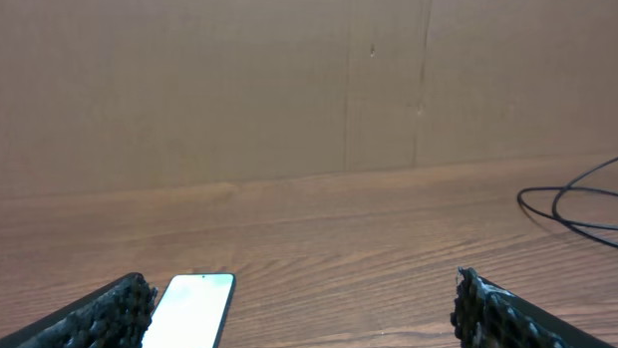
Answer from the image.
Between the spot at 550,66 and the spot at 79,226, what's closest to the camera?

spot at 79,226

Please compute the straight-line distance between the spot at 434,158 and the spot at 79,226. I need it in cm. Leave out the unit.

65

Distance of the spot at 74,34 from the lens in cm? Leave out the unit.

51

